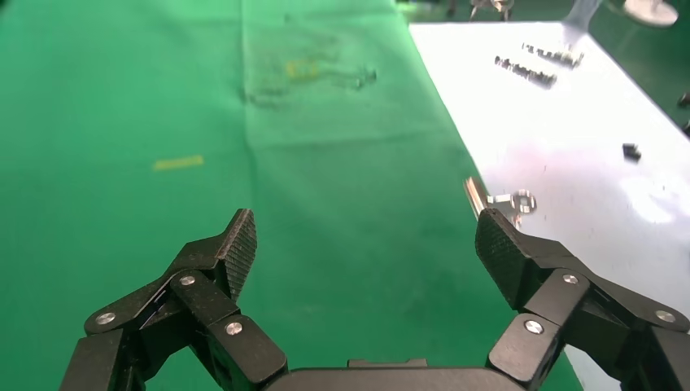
What's the z-distance of pixel (543, 245) from the camera? Give it in cm.
Depth: 11.9 cm.

From where this photo was taken, how far away is pixel (469, 172)? Give it in cm.
Close to 39.6 cm.

distance camera pixel (364, 272)
Give it in cm.
The depth is 32.4 cm.

Which object, pixel (378, 199) or pixel (548, 105), has more distance to the camera?
I think pixel (548, 105).

